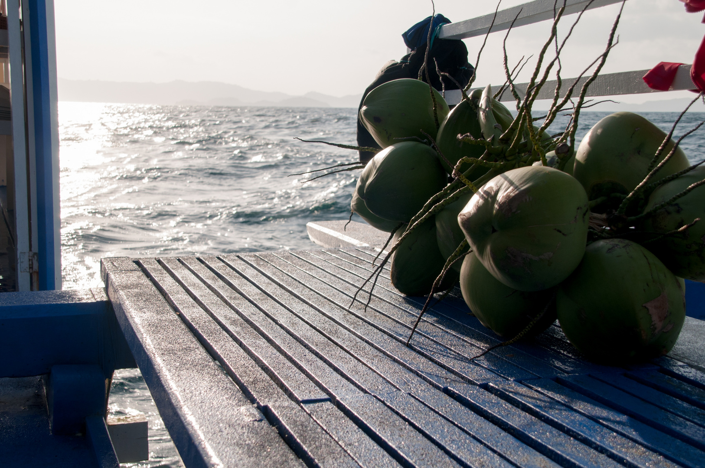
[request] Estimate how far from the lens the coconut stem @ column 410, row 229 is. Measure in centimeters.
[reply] approx. 134.0 centimeters
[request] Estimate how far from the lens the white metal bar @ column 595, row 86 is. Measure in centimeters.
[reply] approx. 199.9 centimeters
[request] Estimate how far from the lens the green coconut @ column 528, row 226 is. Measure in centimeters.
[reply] approx. 116.8 centimeters
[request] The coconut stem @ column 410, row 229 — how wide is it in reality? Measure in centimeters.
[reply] approx. 0.9 centimeters
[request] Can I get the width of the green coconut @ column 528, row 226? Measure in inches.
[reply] approx. 6.8 inches
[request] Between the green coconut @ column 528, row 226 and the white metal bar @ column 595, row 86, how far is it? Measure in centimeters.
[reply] approx. 95.8 centimeters
